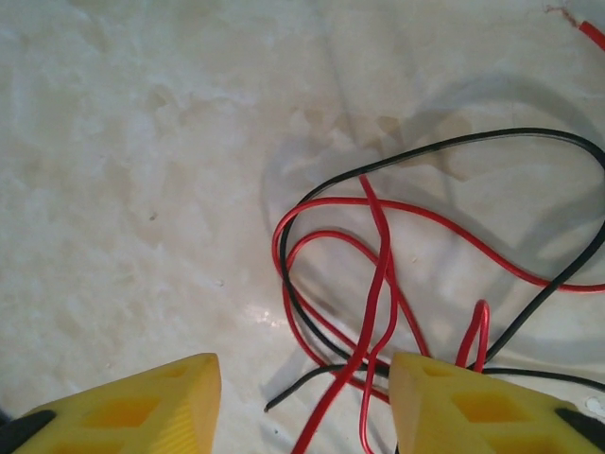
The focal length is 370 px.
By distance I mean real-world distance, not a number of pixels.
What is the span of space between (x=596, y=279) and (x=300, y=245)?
0.405 feet

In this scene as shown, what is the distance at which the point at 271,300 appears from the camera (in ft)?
0.641

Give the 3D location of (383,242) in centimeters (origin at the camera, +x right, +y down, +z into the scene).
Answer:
(3.6, 0.5, 16.8)

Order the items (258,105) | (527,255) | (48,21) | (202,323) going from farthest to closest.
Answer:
(48,21) > (202,323) > (258,105) > (527,255)

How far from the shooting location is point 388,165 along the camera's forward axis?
169 millimetres

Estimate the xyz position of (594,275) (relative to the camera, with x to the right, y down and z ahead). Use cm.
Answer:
(11.4, 1.7, 14.3)

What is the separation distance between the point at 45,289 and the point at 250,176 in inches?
7.15

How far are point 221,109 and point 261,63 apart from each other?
3.1 cm

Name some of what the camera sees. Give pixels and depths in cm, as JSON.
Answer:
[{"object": "table", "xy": [142, 142], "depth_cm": 21.8}]

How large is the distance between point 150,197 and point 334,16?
0.140 m

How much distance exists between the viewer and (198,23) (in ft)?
0.651

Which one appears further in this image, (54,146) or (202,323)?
(54,146)

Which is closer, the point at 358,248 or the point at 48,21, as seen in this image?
the point at 358,248

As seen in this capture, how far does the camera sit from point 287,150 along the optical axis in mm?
186

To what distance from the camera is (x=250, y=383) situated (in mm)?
204

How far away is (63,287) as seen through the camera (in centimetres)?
25.3

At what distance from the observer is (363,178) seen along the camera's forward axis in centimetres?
17.2

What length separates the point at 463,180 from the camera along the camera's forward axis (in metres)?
0.158
